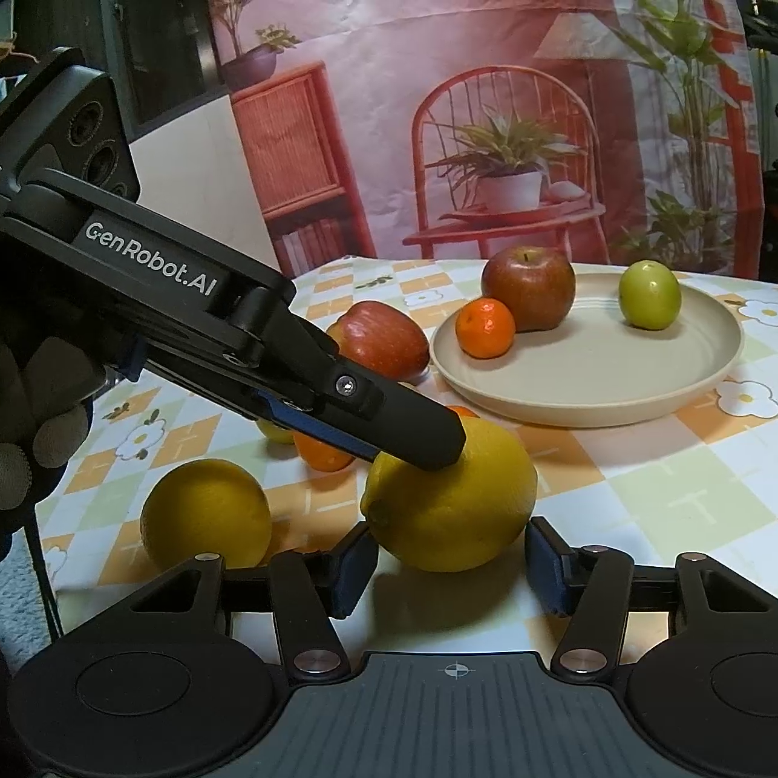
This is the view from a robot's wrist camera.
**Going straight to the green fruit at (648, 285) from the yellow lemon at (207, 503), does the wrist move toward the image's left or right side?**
right

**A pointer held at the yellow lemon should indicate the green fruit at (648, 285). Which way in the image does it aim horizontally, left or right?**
right

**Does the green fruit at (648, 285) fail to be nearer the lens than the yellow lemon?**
yes

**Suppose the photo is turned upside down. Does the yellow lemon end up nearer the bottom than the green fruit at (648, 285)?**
no

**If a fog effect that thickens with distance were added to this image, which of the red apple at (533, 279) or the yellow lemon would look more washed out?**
the red apple

